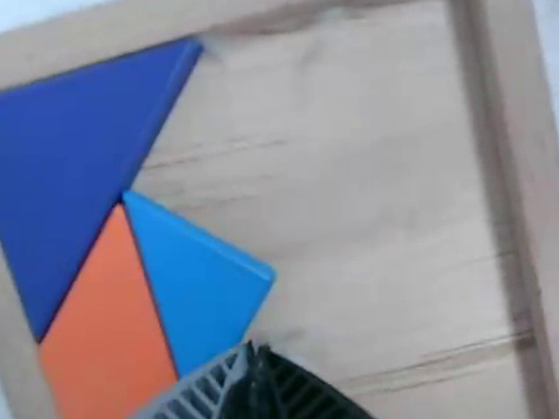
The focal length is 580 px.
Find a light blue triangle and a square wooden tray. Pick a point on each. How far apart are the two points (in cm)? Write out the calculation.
Light blue triangle: pixel (198, 285), depth ≈ 10.5 cm
Square wooden tray: pixel (526, 208), depth ≈ 10.8 cm
Difference across the image ≈ 6.2 cm
Depth difference = 10.8 - 10.5 = 0.3 cm
Distance = √(difference across the image² + depth difference²) = √(6.2² + 0.3²) = 6.2 cm
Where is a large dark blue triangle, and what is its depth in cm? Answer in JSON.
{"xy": [58, 163], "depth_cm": 10.0}
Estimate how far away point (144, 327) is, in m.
0.106
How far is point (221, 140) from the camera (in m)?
0.106
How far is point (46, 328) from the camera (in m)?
0.106
